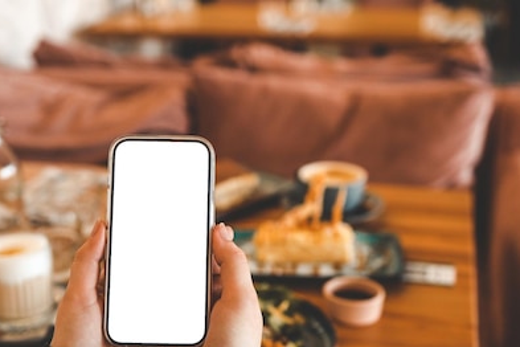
Of the food on plate at (307,232) and point (393,150), which is a longer way from the camera? point (393,150)
Work out how far point (389,219) is from the camera's viewpoint. (in feet) A rough figure will do. Number only. 6
Depth reading at the brown cushion at (346,125)? (in feet) A rough figure will do. Number only. 8
How much farther from the viewer is the small saucer at (9,329) than point (192,160)? (in feet) A rough figure will do. Number only. 1
